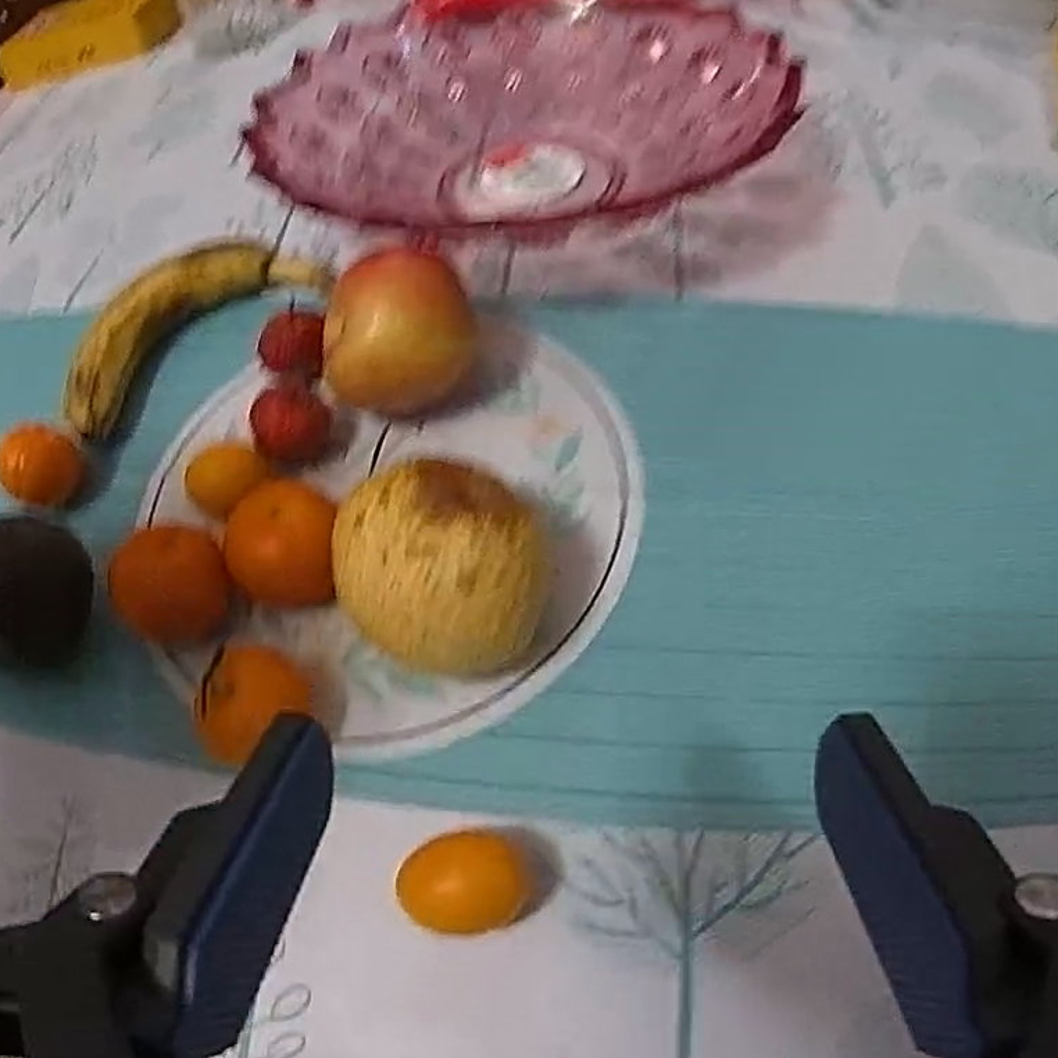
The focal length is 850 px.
width of the pale round pear-like fruit near (440, 567) in scene ... 6.7 centimetres
the pale round pear-like fruit near (440, 567) vs the flat white plate near (586, 504) farther ... The flat white plate
the lone mandarin near (464, 882) vs the apple near (401, 331) farther ... The apple
